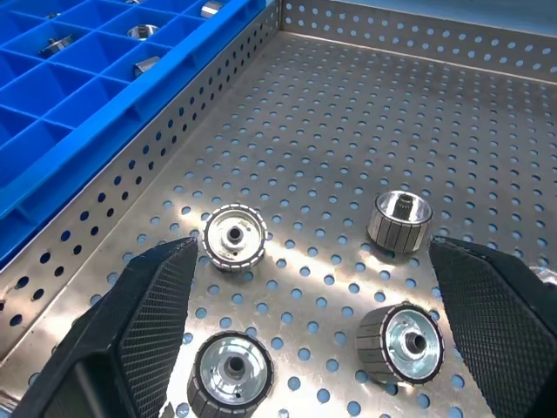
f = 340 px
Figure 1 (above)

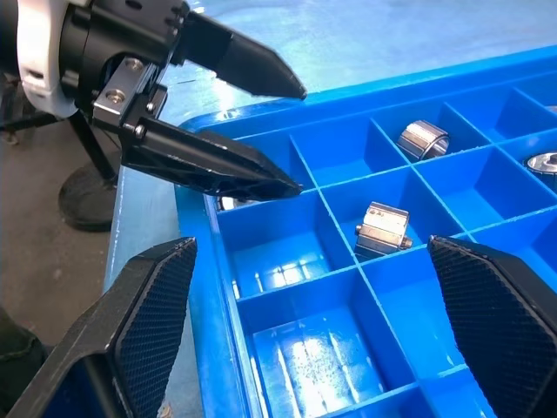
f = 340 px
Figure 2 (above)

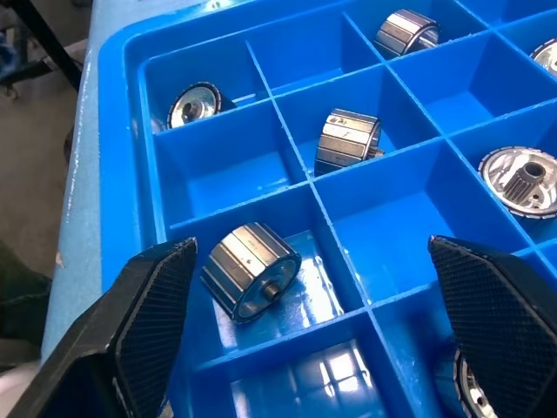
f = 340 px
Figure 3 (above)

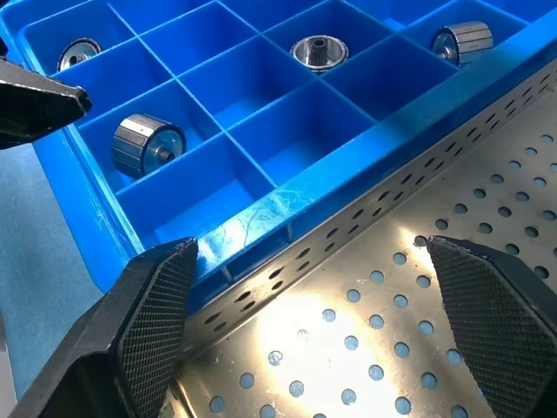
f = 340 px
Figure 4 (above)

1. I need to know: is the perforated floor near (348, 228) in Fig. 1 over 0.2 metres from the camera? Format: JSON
{"estimate": true}
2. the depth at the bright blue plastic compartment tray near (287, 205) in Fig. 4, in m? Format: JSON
{"estimate_m": 0.116}
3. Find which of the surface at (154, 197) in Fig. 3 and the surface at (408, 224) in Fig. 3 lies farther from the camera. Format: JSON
{"estimate": "surface at (408, 224) in Fig. 3"}
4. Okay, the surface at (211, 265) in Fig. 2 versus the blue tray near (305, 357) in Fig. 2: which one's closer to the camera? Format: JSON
{"estimate": "surface at (211, 265) in Fig. 2"}
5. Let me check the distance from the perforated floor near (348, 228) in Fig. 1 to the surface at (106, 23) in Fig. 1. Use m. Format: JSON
{"estimate_m": 0.302}
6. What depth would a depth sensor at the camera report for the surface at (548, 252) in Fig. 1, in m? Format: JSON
{"estimate_m": 0.236}
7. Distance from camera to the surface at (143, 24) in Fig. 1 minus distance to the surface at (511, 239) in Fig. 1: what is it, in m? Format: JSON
{"estimate_m": 0.108}
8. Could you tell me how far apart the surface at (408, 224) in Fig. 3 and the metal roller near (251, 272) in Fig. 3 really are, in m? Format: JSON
{"estimate_m": 0.079}
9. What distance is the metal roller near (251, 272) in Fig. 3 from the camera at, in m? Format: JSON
{"estimate_m": 0.116}
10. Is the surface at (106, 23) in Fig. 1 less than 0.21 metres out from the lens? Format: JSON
{"estimate": false}
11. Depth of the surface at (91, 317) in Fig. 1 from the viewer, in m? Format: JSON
{"estimate_m": 0.063}
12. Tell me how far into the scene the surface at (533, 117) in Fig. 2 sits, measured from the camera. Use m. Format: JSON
{"estimate_m": 0.239}
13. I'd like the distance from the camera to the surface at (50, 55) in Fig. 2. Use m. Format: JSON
{"estimate_m": 0.119}
